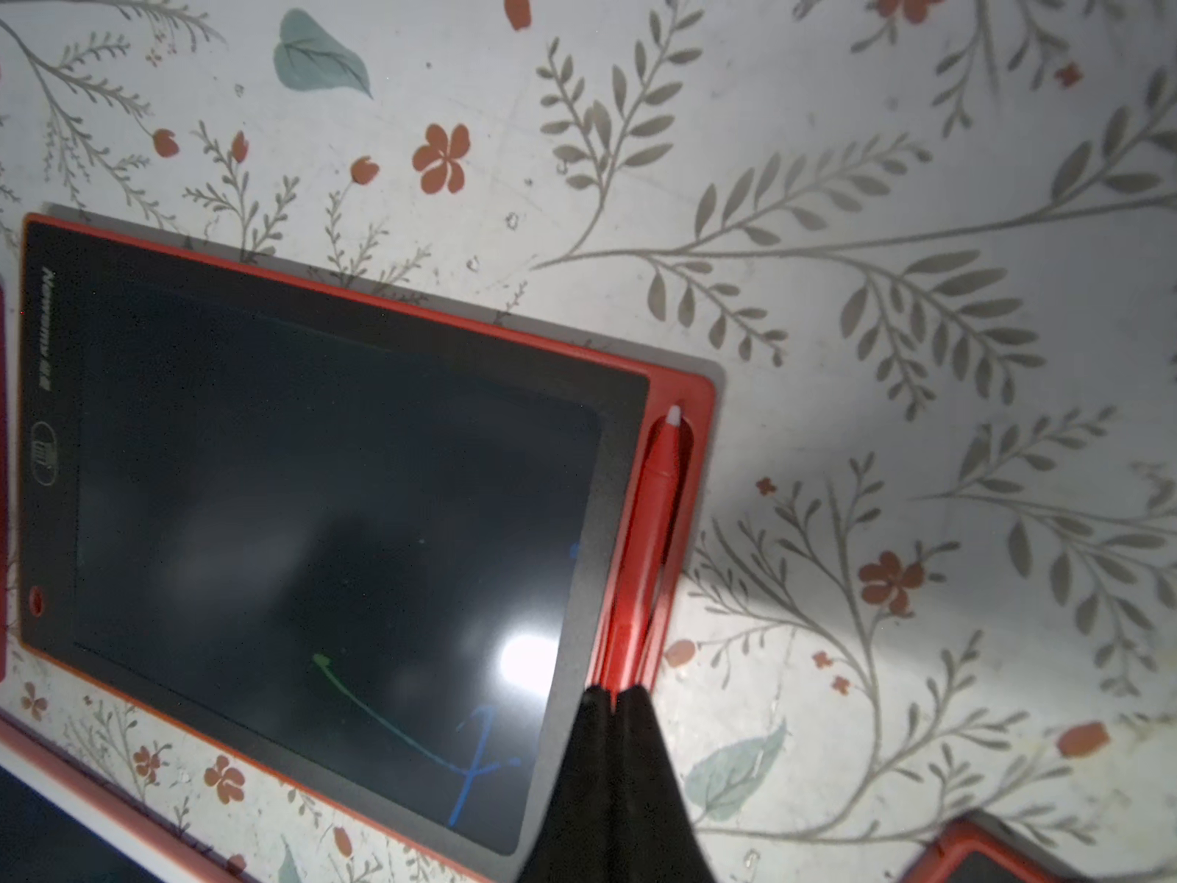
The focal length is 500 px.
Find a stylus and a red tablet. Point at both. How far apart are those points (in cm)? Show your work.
Stylus: pixel (655, 498), depth ~ 11.4 cm
Red tablet: pixel (327, 480), depth ~ 14.0 cm
Gap across the image ~ 9.1 cm
Depth gap = 14.0 - 11.4 = 2.6 cm
Total distance = sqrt(gap across the image**2 + depth gap**2) = sqrt(9.1**2 + 2.6**2) = 9.5 cm
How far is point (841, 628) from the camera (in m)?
0.113
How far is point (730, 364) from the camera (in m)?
0.113
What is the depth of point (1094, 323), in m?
0.096
